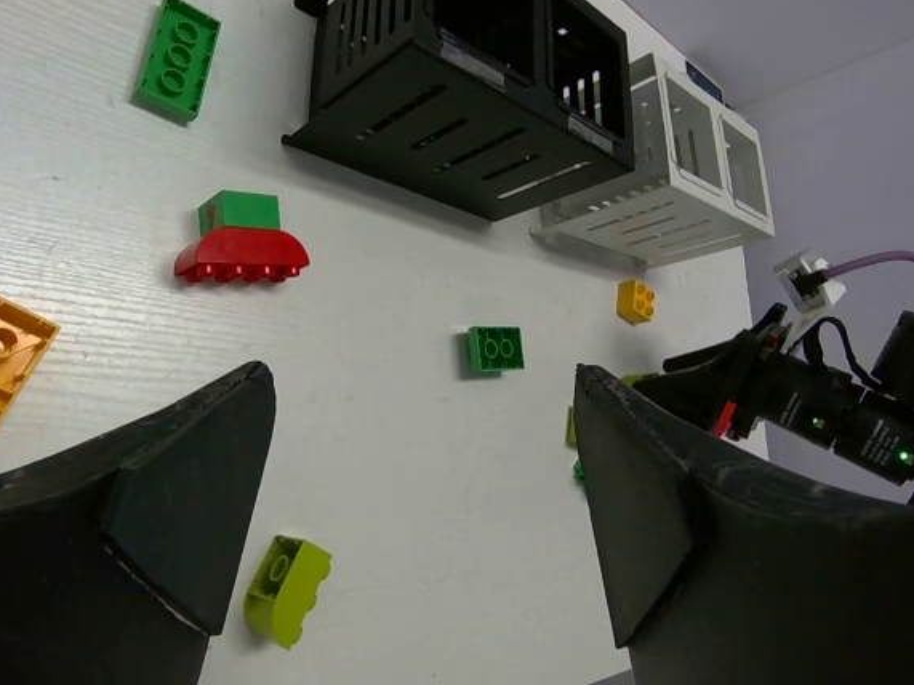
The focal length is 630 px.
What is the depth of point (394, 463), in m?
0.40
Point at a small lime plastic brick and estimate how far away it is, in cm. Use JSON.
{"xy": [293, 565], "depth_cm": 31.1}
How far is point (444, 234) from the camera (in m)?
0.47
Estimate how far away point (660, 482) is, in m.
0.09
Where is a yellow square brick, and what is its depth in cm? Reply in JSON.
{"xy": [636, 300], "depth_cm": 59.7}
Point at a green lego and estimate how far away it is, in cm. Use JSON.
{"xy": [173, 76], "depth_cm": 33.8}
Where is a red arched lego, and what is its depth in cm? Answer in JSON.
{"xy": [229, 253], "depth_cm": 31.6}
